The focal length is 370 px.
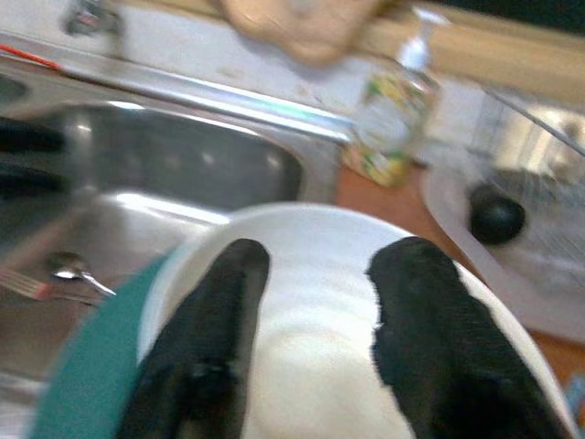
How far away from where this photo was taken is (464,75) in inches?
18.77

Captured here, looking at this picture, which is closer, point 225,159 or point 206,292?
point 206,292

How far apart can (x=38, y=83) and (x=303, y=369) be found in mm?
530

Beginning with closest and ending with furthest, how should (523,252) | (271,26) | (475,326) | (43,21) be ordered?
(475,326) < (523,252) < (271,26) < (43,21)

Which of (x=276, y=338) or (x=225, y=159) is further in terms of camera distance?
(x=225, y=159)

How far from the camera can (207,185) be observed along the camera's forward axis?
0.53 m

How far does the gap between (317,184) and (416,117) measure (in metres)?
0.12

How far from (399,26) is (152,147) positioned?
367 mm

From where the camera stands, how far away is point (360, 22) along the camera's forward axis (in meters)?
0.46

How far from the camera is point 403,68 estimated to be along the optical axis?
0.39m

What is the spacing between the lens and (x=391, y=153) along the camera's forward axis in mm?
410

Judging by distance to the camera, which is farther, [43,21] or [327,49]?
[43,21]

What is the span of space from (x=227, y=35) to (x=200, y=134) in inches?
5.73

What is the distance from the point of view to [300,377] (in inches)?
7.33

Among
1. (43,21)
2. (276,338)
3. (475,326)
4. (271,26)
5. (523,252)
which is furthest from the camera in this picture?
(43,21)

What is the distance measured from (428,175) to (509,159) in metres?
0.09

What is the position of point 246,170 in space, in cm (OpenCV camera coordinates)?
(-6.3, -6.2, 50.0)

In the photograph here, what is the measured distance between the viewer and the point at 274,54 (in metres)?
0.51

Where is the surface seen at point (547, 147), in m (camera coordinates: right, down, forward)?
(0.265, -0.072, 0.383)

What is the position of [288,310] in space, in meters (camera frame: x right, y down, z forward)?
(-0.003, 0.052, 0.206)

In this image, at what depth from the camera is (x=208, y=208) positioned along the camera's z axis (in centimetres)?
54.0

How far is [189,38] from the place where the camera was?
52.1 cm

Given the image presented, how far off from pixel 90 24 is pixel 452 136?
50.4cm
